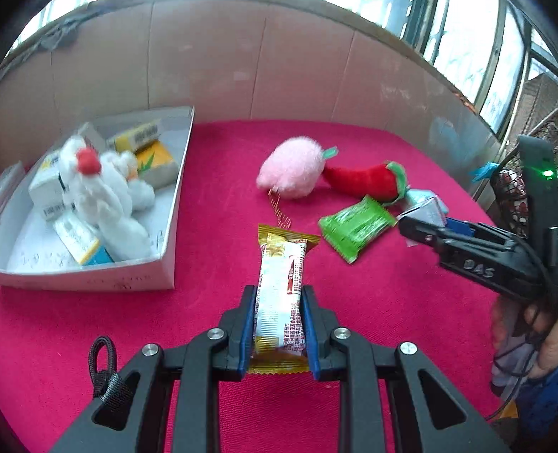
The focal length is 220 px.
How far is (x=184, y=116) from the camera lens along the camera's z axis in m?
0.30

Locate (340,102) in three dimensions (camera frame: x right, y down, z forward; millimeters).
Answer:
(140, -285, 431)

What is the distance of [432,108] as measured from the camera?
0.54 meters

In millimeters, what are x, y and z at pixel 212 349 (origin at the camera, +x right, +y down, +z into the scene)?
(-24, 44, 66)

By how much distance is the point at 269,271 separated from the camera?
0.368 feet

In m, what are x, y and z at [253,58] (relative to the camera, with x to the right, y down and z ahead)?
(-0.044, -0.299, 0.303)

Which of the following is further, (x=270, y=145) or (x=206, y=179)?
(x=270, y=145)

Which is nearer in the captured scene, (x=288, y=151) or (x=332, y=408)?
(x=332, y=408)

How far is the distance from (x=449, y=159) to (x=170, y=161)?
1.17 meters

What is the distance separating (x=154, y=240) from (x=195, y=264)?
0.05 m

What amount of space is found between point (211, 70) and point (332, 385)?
439mm

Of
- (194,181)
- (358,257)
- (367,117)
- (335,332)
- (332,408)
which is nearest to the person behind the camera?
(335,332)

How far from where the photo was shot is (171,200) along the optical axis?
206mm

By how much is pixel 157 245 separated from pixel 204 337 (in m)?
0.12

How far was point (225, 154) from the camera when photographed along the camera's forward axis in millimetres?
288

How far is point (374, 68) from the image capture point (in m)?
0.38

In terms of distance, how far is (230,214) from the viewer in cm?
20.8

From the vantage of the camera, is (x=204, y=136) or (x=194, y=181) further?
(x=204, y=136)

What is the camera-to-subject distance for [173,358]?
2.51 inches

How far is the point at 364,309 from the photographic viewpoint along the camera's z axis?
15.8cm

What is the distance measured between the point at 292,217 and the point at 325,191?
6.8cm

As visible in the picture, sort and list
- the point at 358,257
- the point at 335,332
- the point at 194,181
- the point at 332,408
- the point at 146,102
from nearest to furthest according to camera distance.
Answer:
the point at 335,332 < the point at 332,408 < the point at 358,257 < the point at 194,181 < the point at 146,102

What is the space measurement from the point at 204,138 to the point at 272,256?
0.28 m
